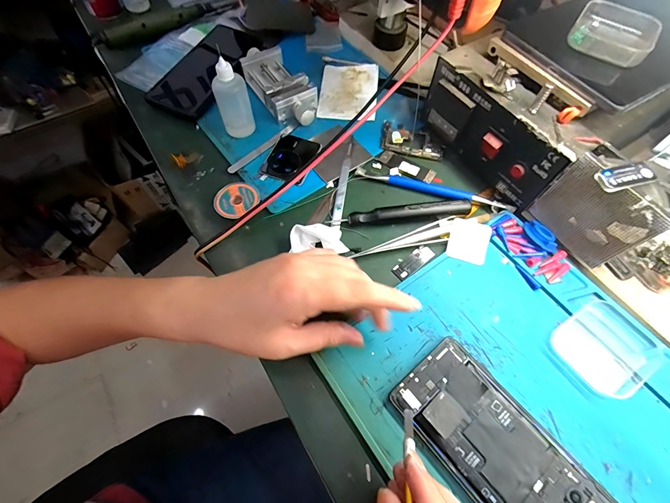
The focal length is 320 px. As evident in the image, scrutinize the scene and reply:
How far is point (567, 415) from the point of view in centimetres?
24.8

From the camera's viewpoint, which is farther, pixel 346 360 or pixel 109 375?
pixel 109 375

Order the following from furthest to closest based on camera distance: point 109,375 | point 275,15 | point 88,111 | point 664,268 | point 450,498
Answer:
1. point 109,375
2. point 88,111
3. point 275,15
4. point 664,268
5. point 450,498

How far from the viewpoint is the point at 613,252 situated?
11.04 inches

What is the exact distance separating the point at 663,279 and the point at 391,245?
26.0cm

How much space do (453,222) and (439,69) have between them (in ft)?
0.518

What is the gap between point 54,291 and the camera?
261mm

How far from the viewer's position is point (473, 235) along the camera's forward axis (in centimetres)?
31.4

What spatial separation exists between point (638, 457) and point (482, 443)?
0.118 metres

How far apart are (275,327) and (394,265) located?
0.138 m

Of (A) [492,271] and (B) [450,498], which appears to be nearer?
(B) [450,498]

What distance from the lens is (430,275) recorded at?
0.300 meters

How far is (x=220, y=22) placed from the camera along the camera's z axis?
1.463 ft

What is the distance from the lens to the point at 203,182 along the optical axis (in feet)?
1.153

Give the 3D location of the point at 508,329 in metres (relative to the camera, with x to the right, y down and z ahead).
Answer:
(0.151, 0.068, 0.277)

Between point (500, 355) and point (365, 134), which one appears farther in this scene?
point (365, 134)

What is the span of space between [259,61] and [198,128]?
115 mm

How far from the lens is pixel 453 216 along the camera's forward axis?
31.9cm

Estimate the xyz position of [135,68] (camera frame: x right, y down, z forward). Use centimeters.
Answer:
(-26.5, -24.2, 42.5)

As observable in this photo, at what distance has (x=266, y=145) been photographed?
37.1cm

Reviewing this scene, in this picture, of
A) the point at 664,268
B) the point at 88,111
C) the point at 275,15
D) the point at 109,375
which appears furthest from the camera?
the point at 109,375

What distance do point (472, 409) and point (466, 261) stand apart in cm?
13.0

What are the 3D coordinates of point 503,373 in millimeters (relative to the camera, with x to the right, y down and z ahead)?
(137, 99, 260)
